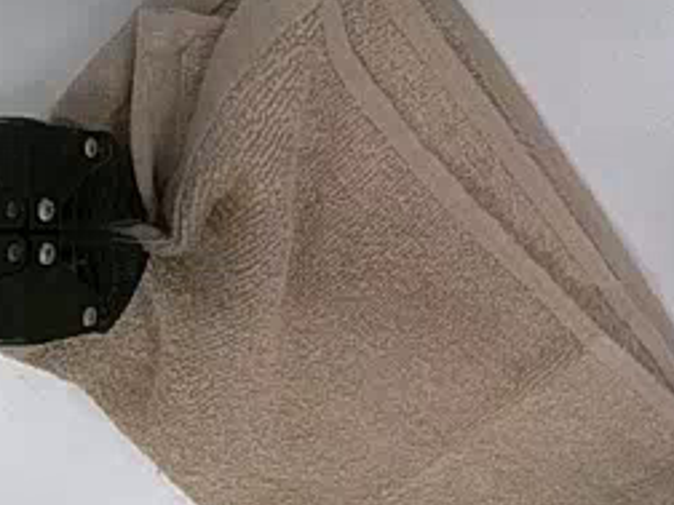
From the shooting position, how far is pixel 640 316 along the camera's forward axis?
26.5cm

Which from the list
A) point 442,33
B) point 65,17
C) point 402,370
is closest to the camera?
point 65,17

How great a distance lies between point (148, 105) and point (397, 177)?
3.63 inches

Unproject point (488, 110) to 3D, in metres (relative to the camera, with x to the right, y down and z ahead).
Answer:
(0.055, -0.052, 0.211)

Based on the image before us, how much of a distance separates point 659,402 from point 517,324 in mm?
94

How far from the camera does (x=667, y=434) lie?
0.29 m

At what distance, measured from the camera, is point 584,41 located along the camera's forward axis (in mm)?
200

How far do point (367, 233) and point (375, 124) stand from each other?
4.4 centimetres

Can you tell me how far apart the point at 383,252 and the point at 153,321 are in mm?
94

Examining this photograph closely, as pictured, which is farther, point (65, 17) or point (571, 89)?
point (571, 89)

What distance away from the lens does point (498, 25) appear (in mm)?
193

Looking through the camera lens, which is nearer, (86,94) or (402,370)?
(86,94)

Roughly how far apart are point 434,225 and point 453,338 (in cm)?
5.6

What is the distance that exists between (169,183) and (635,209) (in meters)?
0.18

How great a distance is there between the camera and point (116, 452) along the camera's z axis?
259 mm

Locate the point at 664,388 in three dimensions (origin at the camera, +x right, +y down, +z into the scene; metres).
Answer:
(0.160, 0.067, 0.284)

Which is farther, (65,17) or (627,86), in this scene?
(627,86)

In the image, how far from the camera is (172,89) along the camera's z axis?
0.19m

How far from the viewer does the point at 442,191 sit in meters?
0.22

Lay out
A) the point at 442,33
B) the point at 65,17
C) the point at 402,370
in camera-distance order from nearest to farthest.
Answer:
the point at 65,17
the point at 442,33
the point at 402,370

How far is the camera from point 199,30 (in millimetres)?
184

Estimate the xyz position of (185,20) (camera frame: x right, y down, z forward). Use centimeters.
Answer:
(-4.8, -7.4, 18.1)

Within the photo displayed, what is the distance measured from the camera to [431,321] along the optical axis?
252 millimetres
